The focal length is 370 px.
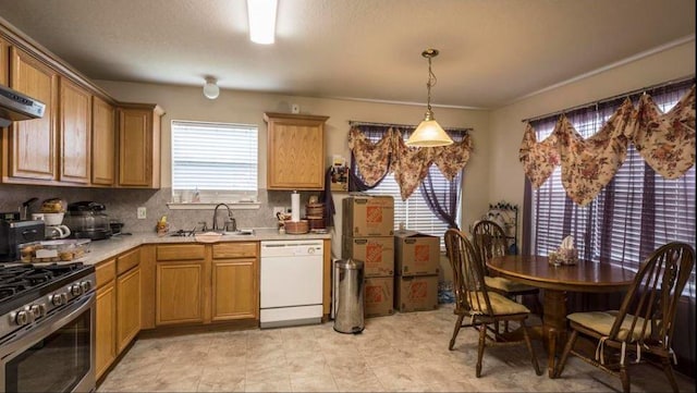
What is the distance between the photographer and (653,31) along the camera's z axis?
249cm

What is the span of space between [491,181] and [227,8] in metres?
3.71

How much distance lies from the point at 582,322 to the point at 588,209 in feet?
4.10

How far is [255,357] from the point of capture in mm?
2896

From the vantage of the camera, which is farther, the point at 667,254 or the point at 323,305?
the point at 323,305

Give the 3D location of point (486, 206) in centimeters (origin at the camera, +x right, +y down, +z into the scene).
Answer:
(180, 13, 477)

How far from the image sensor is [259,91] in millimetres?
4004

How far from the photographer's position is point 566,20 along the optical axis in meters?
2.37

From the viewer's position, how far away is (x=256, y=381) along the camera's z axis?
2539 mm

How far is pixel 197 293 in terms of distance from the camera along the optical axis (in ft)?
10.8

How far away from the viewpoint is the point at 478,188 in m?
4.75

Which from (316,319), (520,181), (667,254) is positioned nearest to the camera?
(667,254)

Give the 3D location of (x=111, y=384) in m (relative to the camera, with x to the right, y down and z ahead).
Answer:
(-1.61, 1.28, 2.48)

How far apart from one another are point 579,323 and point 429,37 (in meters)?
2.26

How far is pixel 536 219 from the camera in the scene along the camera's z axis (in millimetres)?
3963

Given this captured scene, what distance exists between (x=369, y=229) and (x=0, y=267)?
2.85 m

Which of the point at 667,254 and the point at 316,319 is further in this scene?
the point at 316,319

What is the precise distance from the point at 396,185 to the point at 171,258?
2593 millimetres

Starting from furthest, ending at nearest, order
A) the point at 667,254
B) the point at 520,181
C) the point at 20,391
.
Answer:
the point at 520,181 → the point at 667,254 → the point at 20,391

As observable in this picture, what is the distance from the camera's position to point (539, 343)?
3.21 metres

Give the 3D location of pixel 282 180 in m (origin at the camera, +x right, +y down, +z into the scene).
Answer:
(-0.69, -0.17, 3.80)

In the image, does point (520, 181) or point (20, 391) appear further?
point (520, 181)

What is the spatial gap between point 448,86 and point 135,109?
3.07 m
